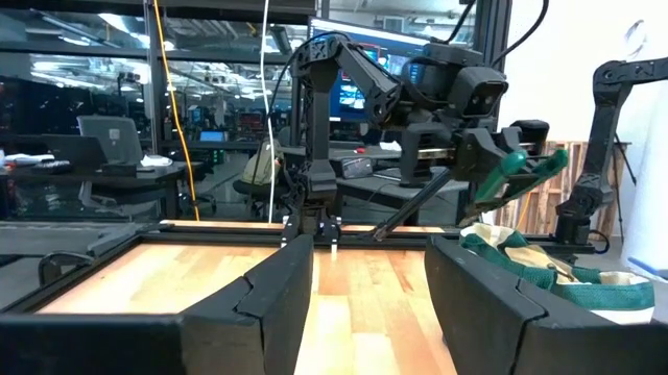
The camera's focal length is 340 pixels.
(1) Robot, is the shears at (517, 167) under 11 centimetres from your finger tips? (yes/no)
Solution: no
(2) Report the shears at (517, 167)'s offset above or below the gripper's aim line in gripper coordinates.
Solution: 3.4 centimetres down
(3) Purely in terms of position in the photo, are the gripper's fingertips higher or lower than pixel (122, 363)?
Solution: higher
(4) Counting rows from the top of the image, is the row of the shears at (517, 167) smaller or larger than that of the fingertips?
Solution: smaller
